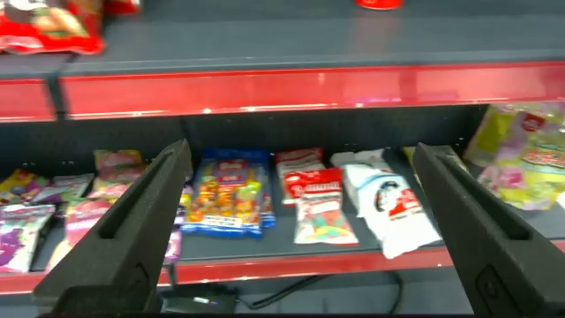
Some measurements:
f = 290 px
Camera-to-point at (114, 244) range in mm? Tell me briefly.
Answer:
The point at (114, 244) is at a depth of 76 mm.
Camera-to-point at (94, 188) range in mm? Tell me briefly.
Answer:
The point at (94, 188) is at a depth of 670 mm.
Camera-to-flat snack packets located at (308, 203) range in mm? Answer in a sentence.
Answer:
The flat snack packets located at (308, 203) are at a depth of 592 mm.
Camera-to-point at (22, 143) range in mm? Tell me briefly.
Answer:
The point at (22, 143) is at a depth of 666 mm.
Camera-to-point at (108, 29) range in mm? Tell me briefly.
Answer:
The point at (108, 29) is at a depth of 344 mm.
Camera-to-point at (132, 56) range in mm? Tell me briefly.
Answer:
The point at (132, 56) is at a depth of 284 mm.
